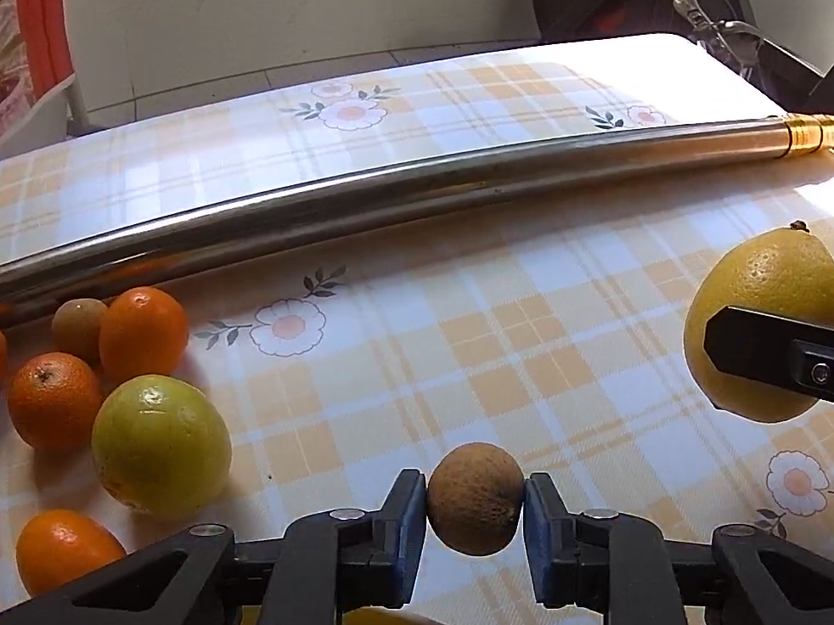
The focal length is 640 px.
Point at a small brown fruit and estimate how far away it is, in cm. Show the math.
Location: (475, 491)
Edges: (466, 554), (482, 443)
Apparent size = √((482 − 466)² + (554 − 443)²) = 112 px
Physical size ≈ 2.5 cm
Distance from the camera = focal length × physical size / apparent size = 640 × 2.5 / 112 = 14.3 cm
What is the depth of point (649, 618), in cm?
7.0
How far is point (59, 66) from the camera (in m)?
0.846
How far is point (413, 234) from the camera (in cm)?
29.1
